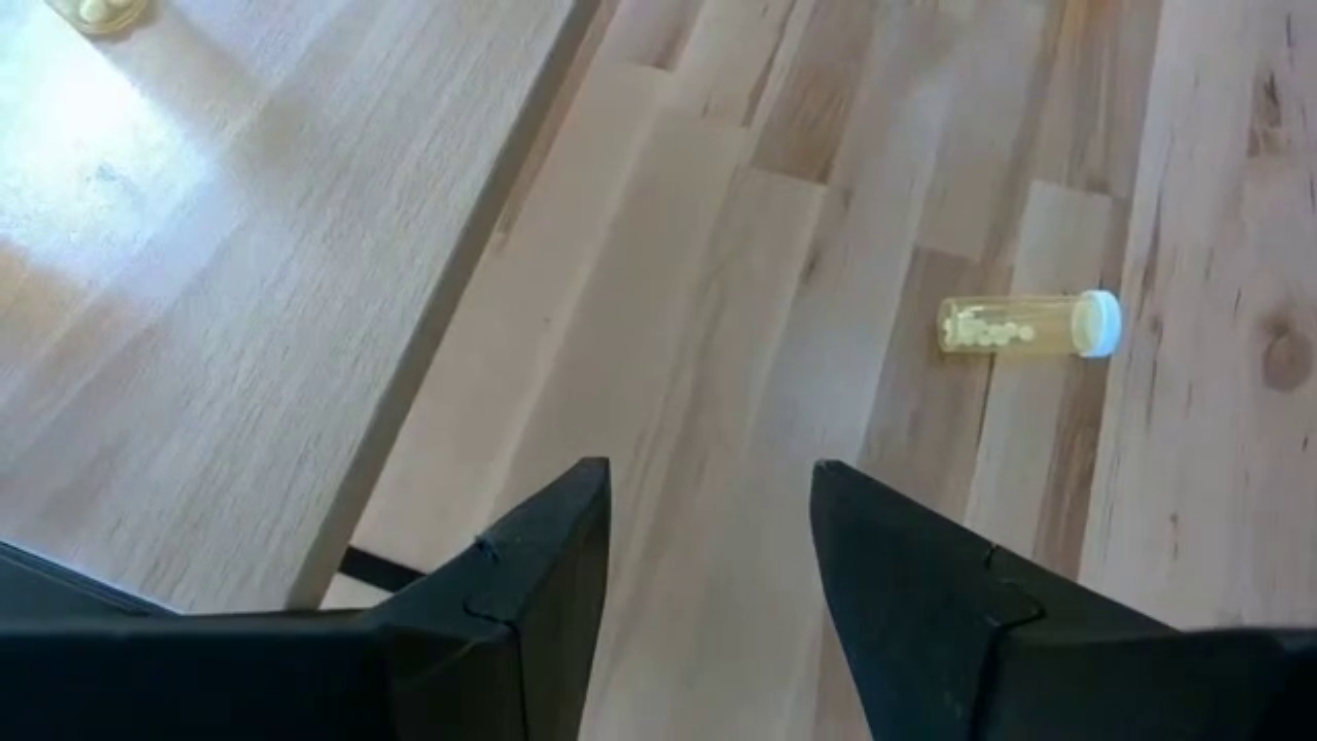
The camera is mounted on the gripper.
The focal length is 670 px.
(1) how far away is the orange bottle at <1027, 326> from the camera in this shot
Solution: about 28.0 centimetres
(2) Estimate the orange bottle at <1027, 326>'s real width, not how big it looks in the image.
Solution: about 2.5 centimetres
